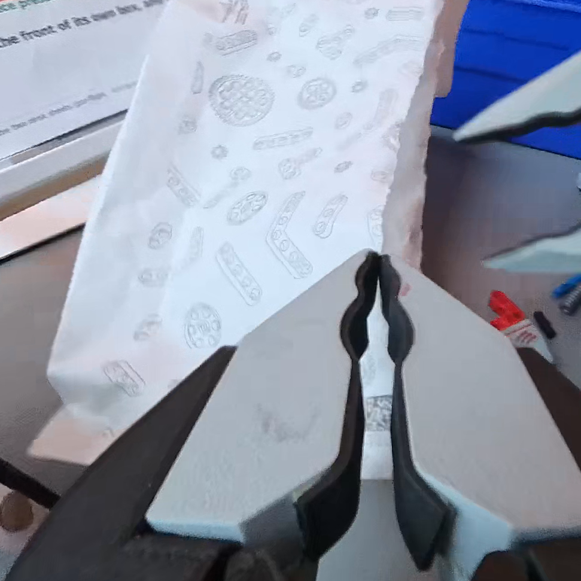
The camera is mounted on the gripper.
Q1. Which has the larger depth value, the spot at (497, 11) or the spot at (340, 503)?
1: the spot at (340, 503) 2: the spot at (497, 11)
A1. 2

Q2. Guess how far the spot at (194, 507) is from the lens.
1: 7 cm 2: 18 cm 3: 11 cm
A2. 1

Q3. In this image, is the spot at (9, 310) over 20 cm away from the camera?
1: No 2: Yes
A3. 2

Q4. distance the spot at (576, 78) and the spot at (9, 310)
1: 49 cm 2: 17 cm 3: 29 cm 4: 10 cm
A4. 3

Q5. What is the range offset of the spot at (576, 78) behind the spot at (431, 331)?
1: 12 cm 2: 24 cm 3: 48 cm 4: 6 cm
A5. 4

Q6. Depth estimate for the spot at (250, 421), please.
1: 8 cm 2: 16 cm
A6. 1

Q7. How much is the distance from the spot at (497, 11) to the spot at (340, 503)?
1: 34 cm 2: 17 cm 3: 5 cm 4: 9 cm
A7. 1

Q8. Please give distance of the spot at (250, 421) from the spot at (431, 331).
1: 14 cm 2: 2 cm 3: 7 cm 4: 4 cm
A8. 4

